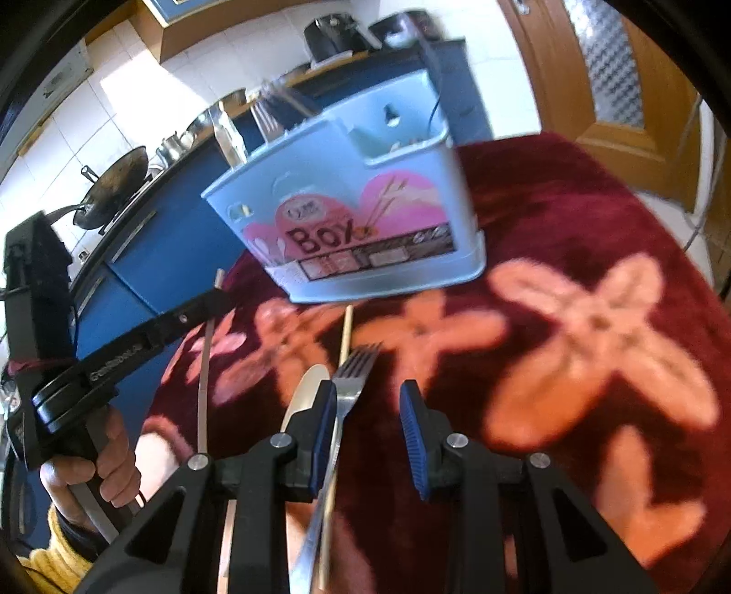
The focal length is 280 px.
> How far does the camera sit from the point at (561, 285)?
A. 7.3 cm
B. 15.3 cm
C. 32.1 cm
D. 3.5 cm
B
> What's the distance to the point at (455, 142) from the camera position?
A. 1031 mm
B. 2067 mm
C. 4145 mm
A
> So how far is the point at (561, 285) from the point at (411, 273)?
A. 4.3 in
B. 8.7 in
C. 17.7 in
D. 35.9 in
A
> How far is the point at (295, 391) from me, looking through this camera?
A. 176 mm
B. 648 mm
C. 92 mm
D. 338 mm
A
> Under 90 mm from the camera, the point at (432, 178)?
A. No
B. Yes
A
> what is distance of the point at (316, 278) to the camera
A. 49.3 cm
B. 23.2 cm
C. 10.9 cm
B
